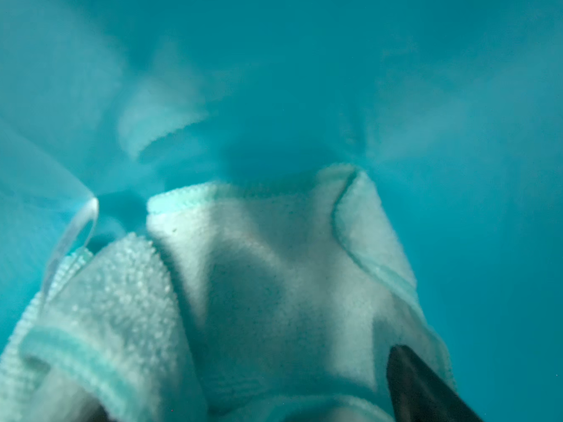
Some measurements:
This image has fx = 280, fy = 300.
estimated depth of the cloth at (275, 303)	0.10 meters
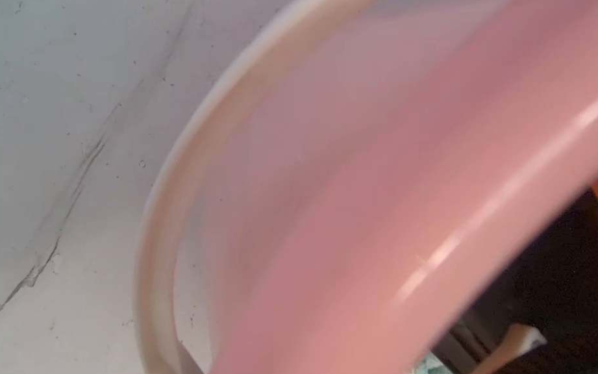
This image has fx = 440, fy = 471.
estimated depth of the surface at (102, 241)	0.25 meters
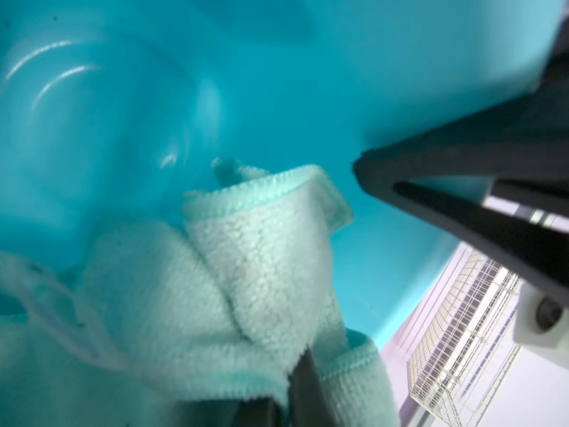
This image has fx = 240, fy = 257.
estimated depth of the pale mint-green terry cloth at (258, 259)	0.07 meters
